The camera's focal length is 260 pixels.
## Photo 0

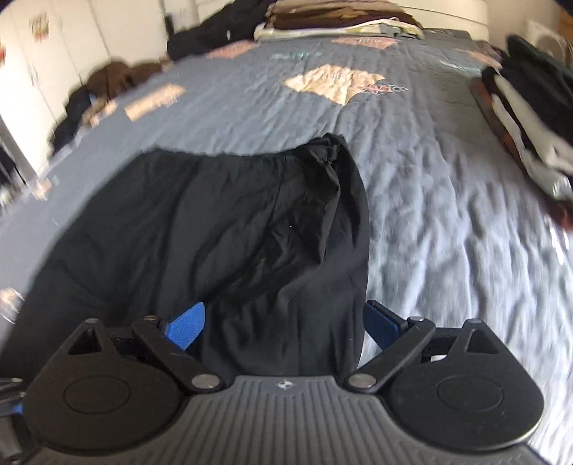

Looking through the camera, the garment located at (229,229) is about 25cm away.
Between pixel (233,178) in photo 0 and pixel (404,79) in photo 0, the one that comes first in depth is pixel (233,178) in photo 0.
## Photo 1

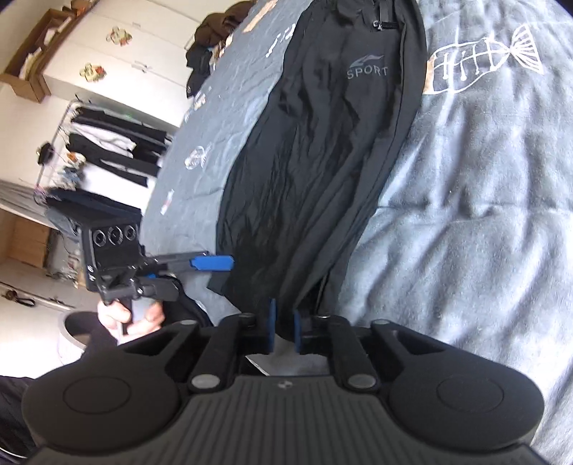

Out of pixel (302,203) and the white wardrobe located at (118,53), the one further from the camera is the white wardrobe located at (118,53).
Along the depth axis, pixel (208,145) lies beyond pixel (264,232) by 31cm.
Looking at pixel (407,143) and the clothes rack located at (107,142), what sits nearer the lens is pixel (407,143).
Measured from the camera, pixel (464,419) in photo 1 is 4cm away.
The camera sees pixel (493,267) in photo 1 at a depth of 11cm.
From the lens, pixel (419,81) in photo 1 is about 18cm away.
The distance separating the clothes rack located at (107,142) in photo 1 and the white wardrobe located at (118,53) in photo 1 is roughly 85cm.
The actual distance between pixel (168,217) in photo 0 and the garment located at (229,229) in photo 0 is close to 9cm.
